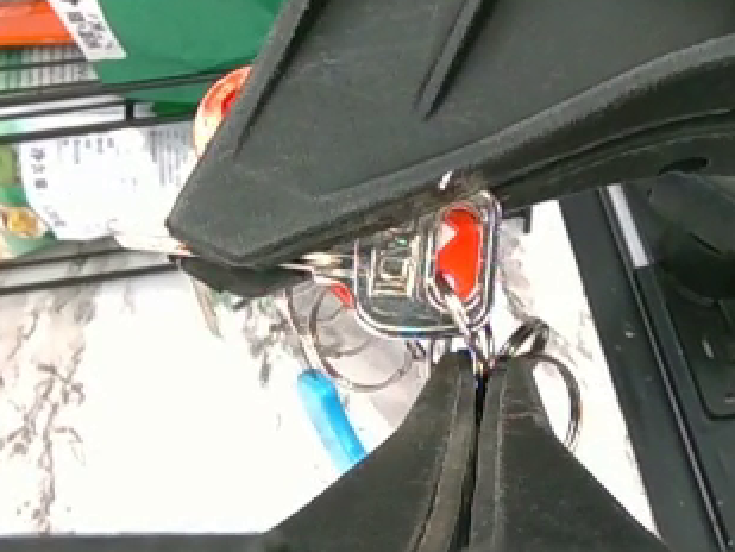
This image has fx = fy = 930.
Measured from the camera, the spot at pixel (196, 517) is 21.0 in away.
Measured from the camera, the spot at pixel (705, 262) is 21.1 in away.
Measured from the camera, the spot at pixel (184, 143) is 21.2 in away.
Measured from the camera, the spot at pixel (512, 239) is 23.8 in away.
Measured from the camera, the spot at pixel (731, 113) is 5.5 in away.
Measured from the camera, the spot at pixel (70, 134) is 19.6 in away.
